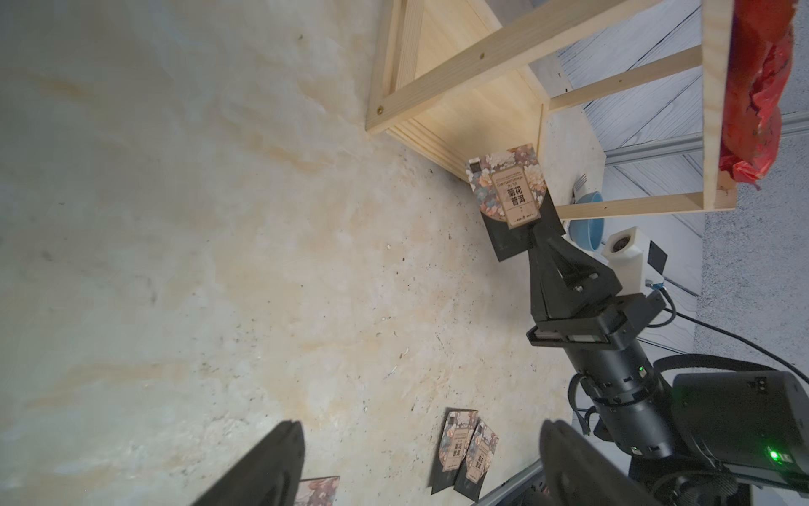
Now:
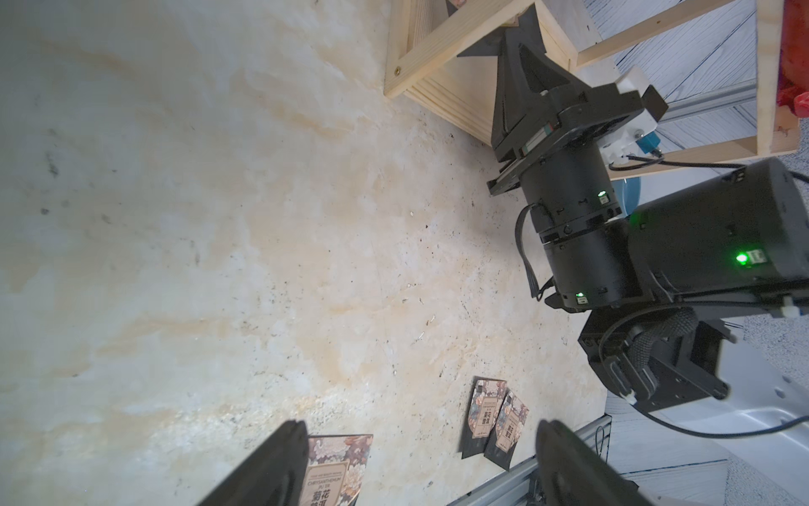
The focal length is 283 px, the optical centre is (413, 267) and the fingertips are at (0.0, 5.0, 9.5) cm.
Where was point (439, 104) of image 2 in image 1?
[420, 143]
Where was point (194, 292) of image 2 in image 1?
[148, 333]
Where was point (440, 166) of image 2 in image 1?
[418, 200]
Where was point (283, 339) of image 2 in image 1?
[247, 380]
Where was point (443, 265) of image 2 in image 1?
[418, 298]
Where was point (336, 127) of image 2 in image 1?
[314, 160]
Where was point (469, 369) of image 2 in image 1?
[441, 400]
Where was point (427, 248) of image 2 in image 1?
[403, 280]
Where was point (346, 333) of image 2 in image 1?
[316, 370]
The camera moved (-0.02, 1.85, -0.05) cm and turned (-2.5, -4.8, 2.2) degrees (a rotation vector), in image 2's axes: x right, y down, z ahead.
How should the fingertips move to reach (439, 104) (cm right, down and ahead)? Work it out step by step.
In image 1: (420, 143)
Lens distortion: small, but non-square pixels can throw off triangulation
Depth by eye ~ 25.1 cm
Right of the camera ~ 2.3 cm
Down from the camera ~ -13.6 cm
From the fingertips = (right, down, depth) - fingertips = (2.3, -13.6, 25.1) - (0.0, 5.0, 9.5) = (2.3, -18.6, 15.6) cm
If I closed now, would that point be between the fingertips? no
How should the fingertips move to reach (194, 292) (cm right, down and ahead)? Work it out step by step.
In image 1: (148, 333)
Lens distortion: small
Corrected for the turn = (148, 333) rotated by (2.5, 4.8, -2.2) degrees = (194, 325)
Parallax in y = 325 - 292 = 33 px
Pixels from centre = 325 - 267 = 58 px
Depth = (focal length * move down - pixels from centre * move ahead) / parallax = (283 * 1.85 - 58 * (-0.05)) / 33 = (523.55 - (-2.9)) / 33 = 526.45 / 33 = 16.0 cm
Right of the camera = (x - centre x) * depth / focal length = (194 - 413) * 16.0 / 283 = -12.4 cm
Down from the camera = (y - centre y) * depth / focal length = (292 - 267) * 16.0 / 283 = 1.4 cm
From the fingertips = (right, down, depth) - fingertips = (-12.4, 1.4, 16.0) - (0.0, 5.0, 9.5) = (-12.4, -3.6, 6.5) cm
If I closed now, would that point be between the fingertips? no
